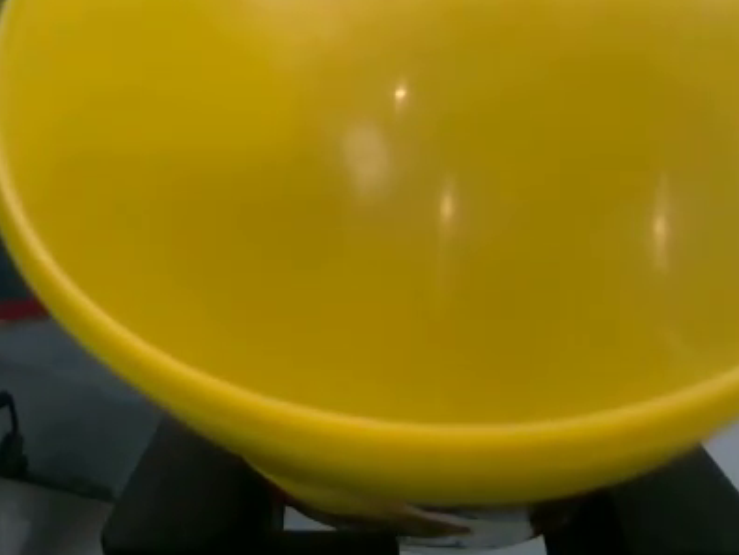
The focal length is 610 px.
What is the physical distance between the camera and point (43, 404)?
0.955 meters

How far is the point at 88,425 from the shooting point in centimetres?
95.5

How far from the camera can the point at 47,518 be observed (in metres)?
0.701

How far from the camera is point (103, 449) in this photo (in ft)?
3.117

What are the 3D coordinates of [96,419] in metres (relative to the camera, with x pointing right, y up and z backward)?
(-0.431, -0.223, -0.958)

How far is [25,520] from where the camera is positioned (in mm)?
693

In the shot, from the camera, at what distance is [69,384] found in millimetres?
966

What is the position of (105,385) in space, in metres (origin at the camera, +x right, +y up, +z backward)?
(-0.424, -0.173, -0.977)

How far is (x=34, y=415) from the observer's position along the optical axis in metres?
0.950

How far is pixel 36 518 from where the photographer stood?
69.7cm

